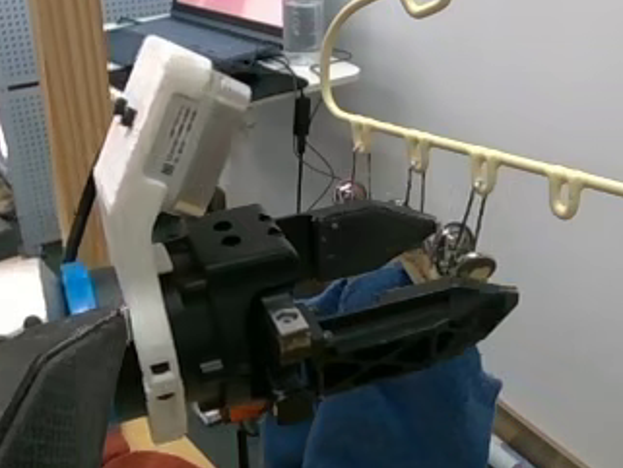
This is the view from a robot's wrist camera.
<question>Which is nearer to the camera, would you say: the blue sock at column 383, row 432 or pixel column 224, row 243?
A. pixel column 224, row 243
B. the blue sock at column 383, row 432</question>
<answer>A. pixel column 224, row 243</answer>
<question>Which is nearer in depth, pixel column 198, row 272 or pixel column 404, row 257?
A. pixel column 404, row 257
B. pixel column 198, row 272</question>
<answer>B. pixel column 198, row 272</answer>
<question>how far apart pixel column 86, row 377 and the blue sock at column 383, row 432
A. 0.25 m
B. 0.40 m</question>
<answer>A. 0.25 m</answer>
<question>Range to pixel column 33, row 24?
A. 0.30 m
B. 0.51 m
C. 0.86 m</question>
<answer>B. 0.51 m</answer>
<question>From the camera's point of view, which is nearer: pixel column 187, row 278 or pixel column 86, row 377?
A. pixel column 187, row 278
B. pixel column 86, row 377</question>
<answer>B. pixel column 86, row 377</answer>
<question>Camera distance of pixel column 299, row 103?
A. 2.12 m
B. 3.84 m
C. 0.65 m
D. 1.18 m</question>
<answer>D. 1.18 m</answer>
